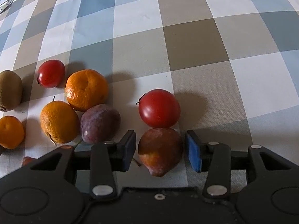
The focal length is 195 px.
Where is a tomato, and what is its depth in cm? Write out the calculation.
Position in the image: (159, 108)
Opposite edges: (141, 120), (176, 99)
Apparent span = sqrt((176 - 141)**2 + (120 - 99)**2) = 41 px
Real span ~ 3.3 cm
Depth = focal length * real span / apparent span = 195 * 3.3 / 41 = 15.7 cm
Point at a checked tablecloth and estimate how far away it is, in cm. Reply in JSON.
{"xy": [181, 26], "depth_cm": 22.3}
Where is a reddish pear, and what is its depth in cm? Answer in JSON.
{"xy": [160, 151], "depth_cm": 13.6}
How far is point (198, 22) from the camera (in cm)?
22.2
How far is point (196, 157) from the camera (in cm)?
9.8
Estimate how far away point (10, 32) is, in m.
0.305
